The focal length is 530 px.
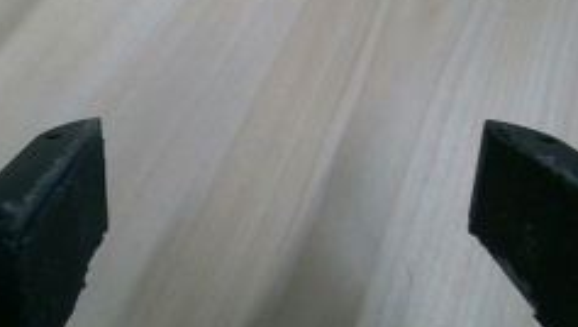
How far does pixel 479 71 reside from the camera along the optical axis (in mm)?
165

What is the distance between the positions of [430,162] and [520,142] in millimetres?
75

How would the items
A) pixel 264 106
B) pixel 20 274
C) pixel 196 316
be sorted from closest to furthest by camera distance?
pixel 20 274, pixel 196 316, pixel 264 106

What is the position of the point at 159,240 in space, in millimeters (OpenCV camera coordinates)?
(-33, 19, 132)

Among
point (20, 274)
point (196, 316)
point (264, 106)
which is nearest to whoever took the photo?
point (20, 274)

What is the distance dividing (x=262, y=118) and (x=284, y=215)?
28 millimetres

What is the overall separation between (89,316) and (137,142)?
0.146ft

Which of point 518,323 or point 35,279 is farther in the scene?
point 518,323

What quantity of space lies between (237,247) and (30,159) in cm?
6.7

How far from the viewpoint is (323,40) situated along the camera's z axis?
0.159 meters

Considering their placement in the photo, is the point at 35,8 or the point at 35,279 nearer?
the point at 35,279

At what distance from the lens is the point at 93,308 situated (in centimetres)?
12.4

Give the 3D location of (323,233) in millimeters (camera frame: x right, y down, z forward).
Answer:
(8, 18, 140)

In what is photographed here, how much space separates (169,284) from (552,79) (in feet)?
0.426

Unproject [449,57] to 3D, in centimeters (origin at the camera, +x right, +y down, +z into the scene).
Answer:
(4.9, -3.3, 16.5)

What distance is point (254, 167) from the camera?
5.60 inches

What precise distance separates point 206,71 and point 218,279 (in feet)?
0.188

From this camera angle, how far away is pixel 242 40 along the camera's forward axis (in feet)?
0.506

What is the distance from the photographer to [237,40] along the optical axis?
15.4 cm

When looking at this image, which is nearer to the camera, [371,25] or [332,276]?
[332,276]

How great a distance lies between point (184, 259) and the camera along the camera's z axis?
0.431ft

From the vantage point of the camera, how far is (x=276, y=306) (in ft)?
0.433

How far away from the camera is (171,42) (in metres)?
0.150
